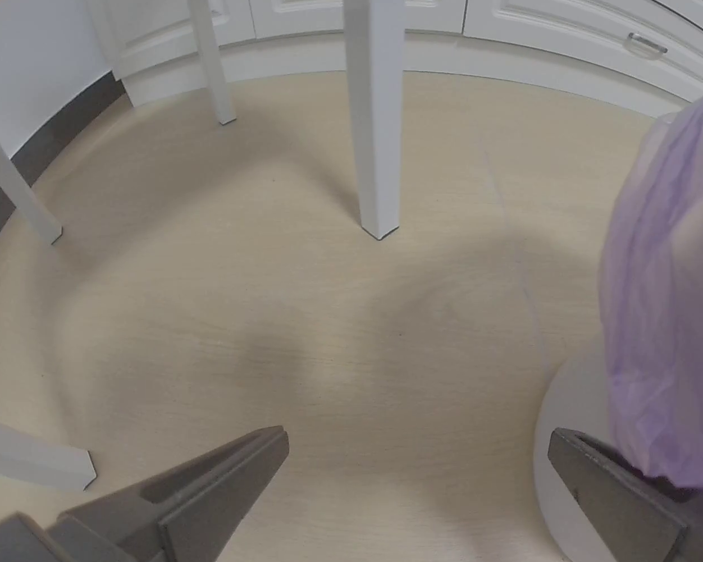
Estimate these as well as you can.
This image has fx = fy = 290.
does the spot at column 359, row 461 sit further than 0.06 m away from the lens Yes
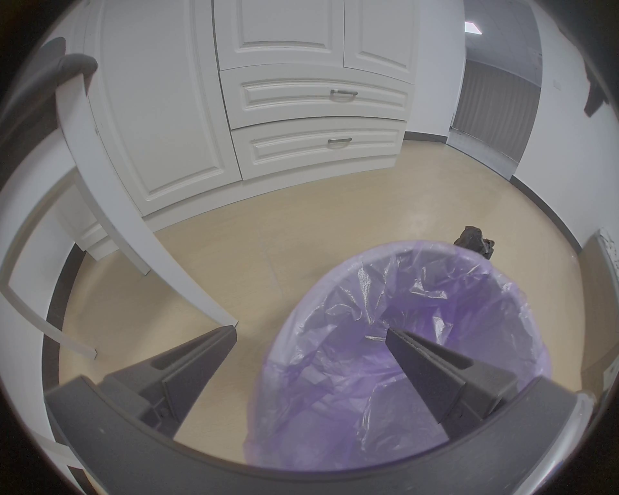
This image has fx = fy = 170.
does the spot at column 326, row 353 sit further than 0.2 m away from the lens No
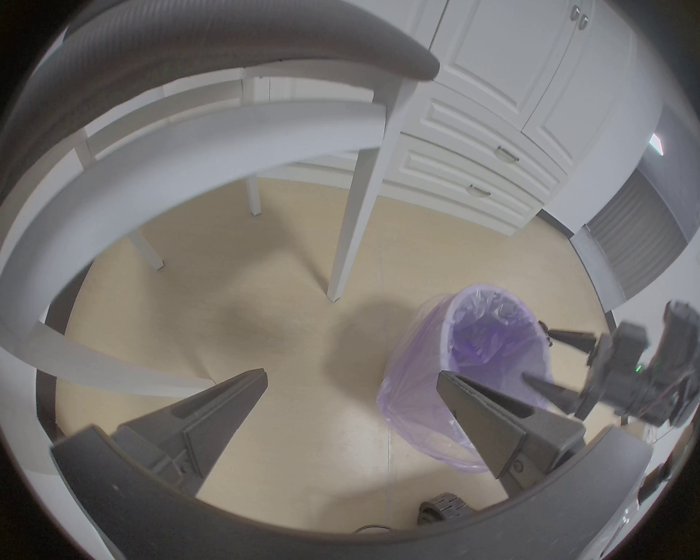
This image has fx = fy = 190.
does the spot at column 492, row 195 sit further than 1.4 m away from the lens No
